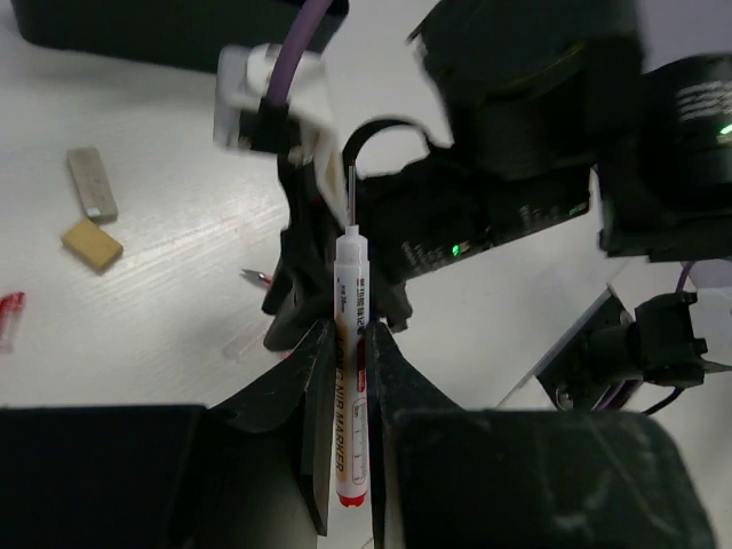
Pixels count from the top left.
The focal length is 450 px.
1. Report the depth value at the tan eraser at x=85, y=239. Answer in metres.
0.305 m
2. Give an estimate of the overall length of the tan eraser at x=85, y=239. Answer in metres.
0.035 m
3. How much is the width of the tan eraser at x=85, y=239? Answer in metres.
0.024 m
